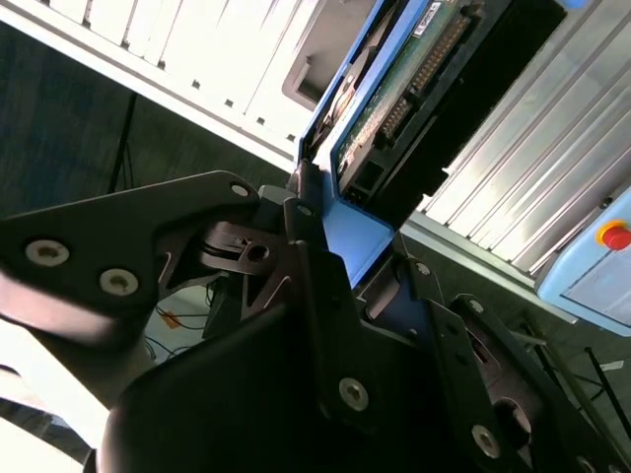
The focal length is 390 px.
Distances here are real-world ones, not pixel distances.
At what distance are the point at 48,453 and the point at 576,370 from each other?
221.8cm

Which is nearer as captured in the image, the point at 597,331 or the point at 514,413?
the point at 514,413

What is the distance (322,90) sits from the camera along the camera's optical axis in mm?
420

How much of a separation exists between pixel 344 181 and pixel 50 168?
1542 millimetres

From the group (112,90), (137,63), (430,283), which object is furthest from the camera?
(112,90)

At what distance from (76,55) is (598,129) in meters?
0.59

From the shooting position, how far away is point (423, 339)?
95mm

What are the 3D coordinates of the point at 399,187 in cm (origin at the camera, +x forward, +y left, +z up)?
(12.6, -2.8, 1.5)

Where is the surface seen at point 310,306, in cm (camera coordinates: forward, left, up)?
(7.9, 0.1, -1.5)

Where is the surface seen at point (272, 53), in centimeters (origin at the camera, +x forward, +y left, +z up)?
(41.2, 4.4, 19.1)

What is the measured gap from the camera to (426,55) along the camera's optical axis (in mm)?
113

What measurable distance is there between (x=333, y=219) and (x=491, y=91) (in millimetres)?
60

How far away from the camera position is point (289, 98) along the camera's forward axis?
0.43 metres

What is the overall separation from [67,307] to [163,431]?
2.6 cm

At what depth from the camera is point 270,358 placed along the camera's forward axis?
0.234 ft

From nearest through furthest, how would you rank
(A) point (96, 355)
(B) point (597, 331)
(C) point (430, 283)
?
1. (A) point (96, 355)
2. (C) point (430, 283)
3. (B) point (597, 331)

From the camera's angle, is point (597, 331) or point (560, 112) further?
point (597, 331)

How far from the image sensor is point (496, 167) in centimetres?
48.2

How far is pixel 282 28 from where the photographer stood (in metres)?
0.40

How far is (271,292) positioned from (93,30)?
43.4cm

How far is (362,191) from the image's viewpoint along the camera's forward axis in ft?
0.42

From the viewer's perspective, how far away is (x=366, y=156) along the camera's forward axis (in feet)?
0.41

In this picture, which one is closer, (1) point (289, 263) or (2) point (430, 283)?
(1) point (289, 263)
